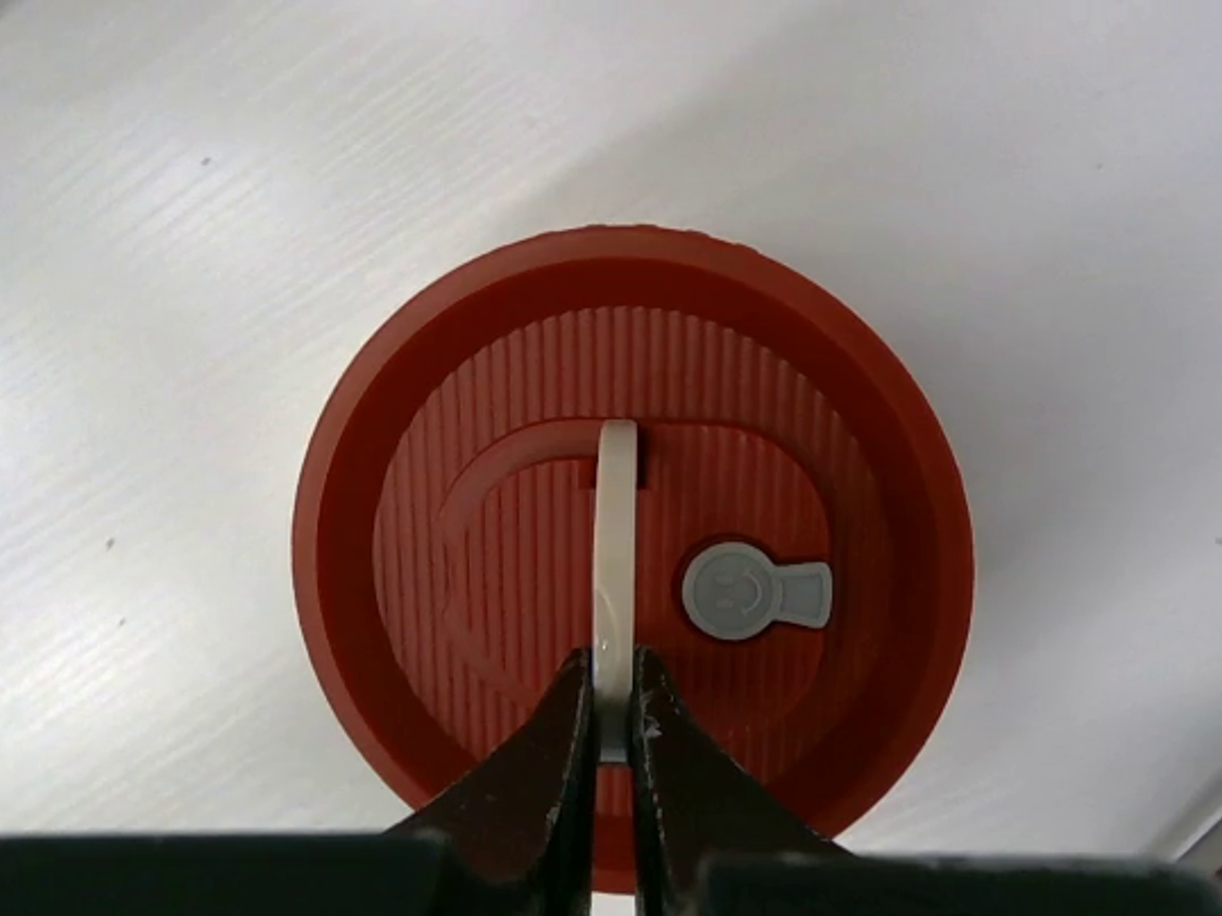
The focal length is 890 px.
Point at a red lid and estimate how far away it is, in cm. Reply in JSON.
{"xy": [794, 440], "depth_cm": 14.4}
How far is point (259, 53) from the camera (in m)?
0.20
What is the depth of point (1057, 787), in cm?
20.7
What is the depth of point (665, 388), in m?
0.14
